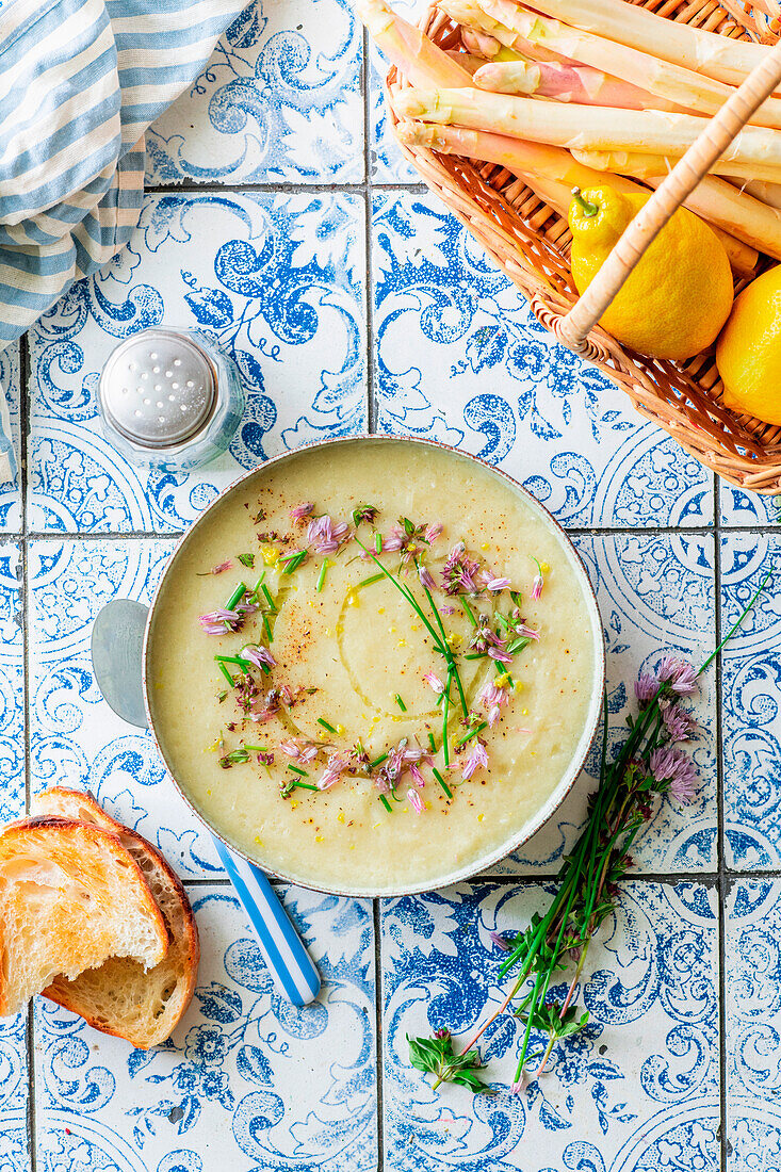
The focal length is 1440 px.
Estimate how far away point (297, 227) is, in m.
0.66
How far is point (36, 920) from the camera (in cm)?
63.1
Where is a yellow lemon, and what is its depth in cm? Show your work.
Pixel: (660, 278)
Endpoints: (573, 192), (714, 339)
Apparent size = √((714 - 573)² + (339 - 192)²) = 204 px
Physical size ≈ 7.6 cm
Distance = focal length · physical size / apparent size = 1440 · 7.6 / 204 = 53.6 cm
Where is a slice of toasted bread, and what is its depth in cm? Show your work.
Pixel: (125, 976)
Endpoints: (90, 794), (150, 1044)
Apparent size = √((150 - 90)² + (1044 - 794)²) = 257 px
Physical size ≈ 11.6 cm
Distance = focal length · physical size / apparent size = 1440 · 11.6 / 257 = 65.0 cm
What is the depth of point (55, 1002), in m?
0.65
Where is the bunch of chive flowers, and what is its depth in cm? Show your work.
Pixel: (584, 881)
Endpoints: (475, 1089), (703, 667)
Apparent size = √((703 - 475)² + (1089 - 667)²) = 480 px
Physical size ≈ 21.7 cm
Distance = focal length · physical size / apparent size = 1440 · 21.7 / 480 = 65.1 cm
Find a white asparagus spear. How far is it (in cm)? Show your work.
Pixel: (566, 175)
Endpoints: (404, 121), (755, 248)
Apparent size = √((755 - 404)² + (248 - 121)²) = 373 px
Physical size ≈ 14.6 cm
Distance = focal length · physical size / apparent size = 1440 · 14.6 / 373 = 56.4 cm
